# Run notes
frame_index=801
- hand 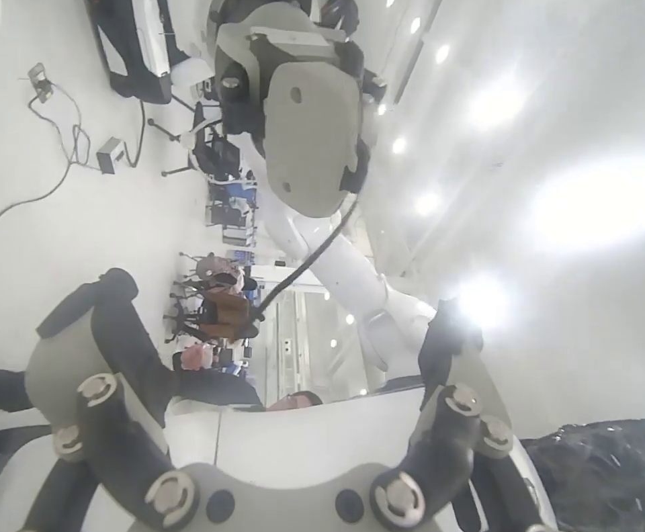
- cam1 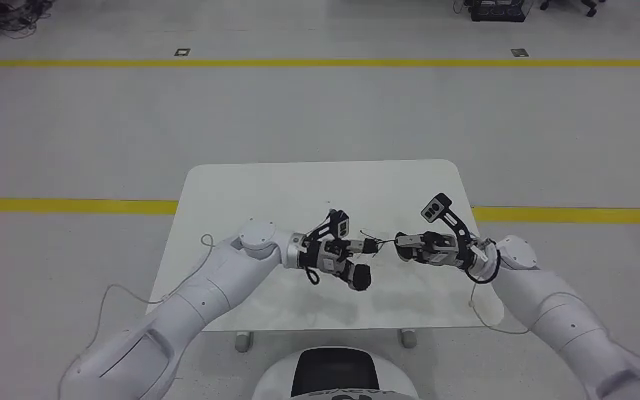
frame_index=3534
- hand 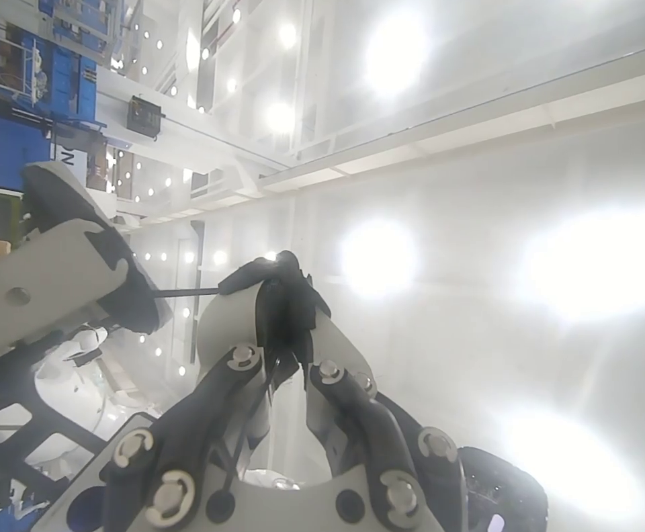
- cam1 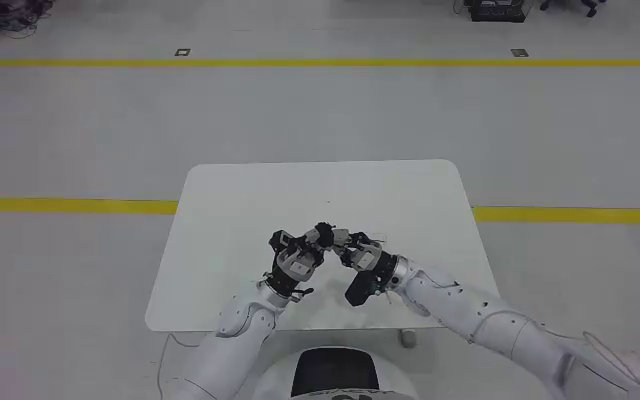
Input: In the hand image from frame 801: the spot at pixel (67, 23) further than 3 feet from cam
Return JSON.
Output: {"estimate": true}
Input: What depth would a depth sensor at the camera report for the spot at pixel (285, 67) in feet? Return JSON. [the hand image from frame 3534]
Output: {"estimate_ft": 12.9}
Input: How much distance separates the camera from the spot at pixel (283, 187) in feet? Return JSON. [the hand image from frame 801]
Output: {"estimate_ft": 0.5}
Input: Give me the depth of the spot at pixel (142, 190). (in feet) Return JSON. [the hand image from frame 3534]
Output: {"estimate_ft": 19.9}
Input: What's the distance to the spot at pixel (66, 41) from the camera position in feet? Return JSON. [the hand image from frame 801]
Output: {"estimate_ft": 4.6}
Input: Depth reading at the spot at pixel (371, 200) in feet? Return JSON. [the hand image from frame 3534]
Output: {"estimate_ft": 9.7}
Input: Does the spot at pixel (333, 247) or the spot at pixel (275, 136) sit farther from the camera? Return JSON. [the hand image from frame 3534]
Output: {"estimate": "spot at pixel (275, 136)"}
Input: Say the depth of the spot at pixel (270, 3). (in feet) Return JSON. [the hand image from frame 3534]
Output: {"estimate_ft": 13.9}
